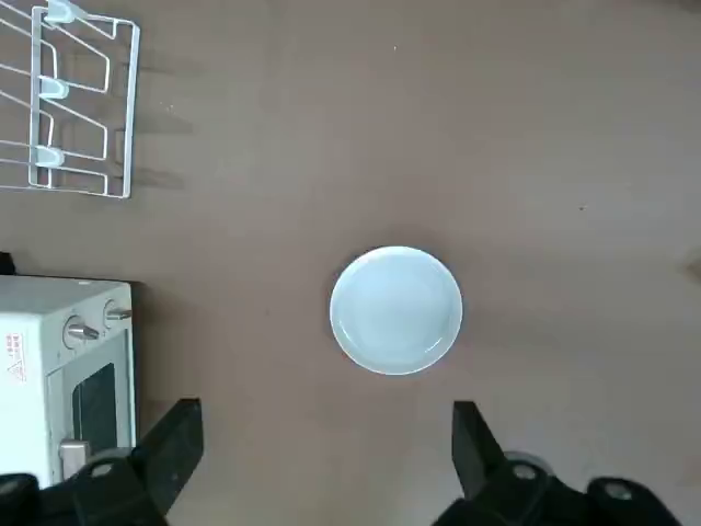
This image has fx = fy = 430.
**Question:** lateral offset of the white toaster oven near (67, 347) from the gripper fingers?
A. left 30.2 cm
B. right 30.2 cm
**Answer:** A

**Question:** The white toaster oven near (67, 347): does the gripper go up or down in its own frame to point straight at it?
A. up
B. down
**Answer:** B

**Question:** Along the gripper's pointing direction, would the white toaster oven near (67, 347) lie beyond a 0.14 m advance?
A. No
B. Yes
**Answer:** B

